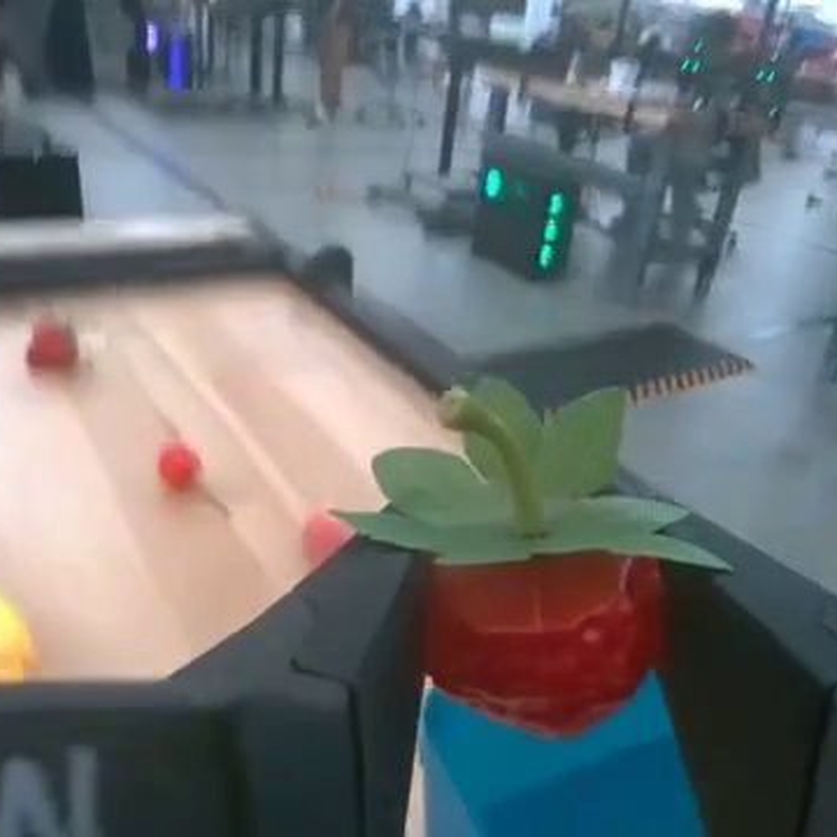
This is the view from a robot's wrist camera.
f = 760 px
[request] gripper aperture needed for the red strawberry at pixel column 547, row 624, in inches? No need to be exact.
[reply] 1
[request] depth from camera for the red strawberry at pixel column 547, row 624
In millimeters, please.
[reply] 83
